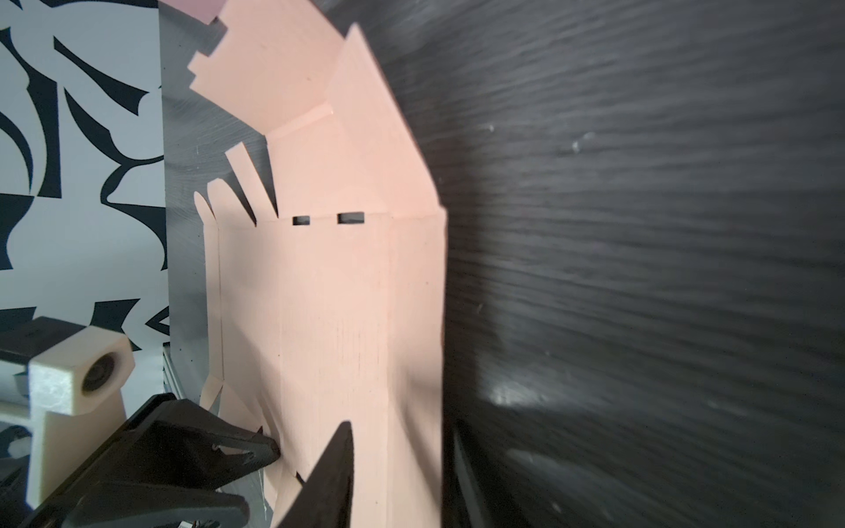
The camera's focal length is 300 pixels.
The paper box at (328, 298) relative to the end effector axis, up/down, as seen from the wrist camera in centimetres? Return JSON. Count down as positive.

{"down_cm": -1.4}

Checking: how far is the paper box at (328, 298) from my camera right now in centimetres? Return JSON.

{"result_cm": 13.6}

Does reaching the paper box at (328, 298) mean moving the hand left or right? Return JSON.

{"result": "left"}

